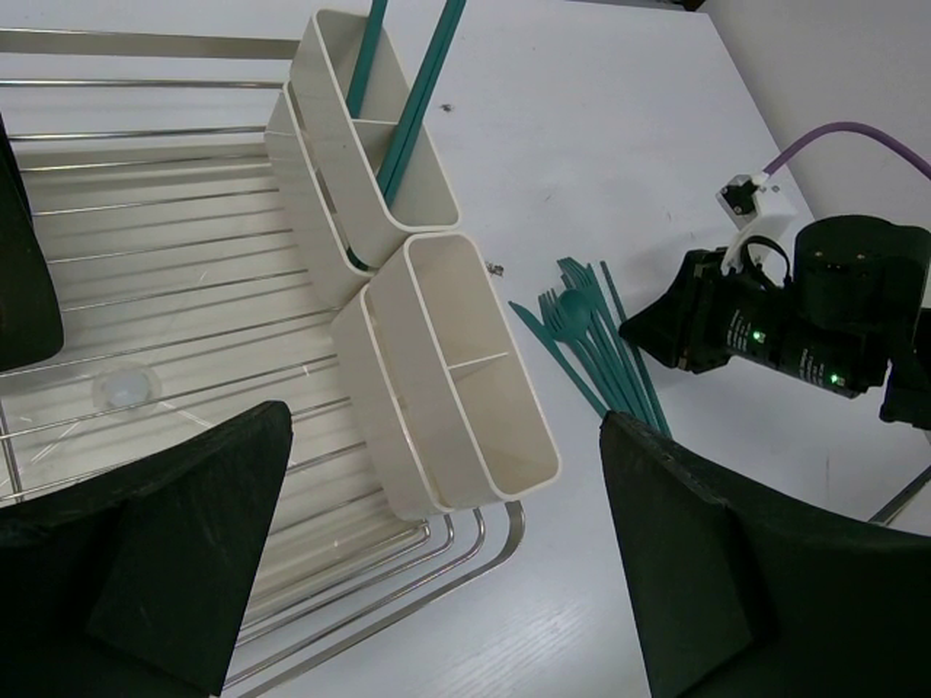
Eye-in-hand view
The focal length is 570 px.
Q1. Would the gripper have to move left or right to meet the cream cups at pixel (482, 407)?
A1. right

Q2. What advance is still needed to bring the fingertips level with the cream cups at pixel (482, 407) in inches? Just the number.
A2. 3.4

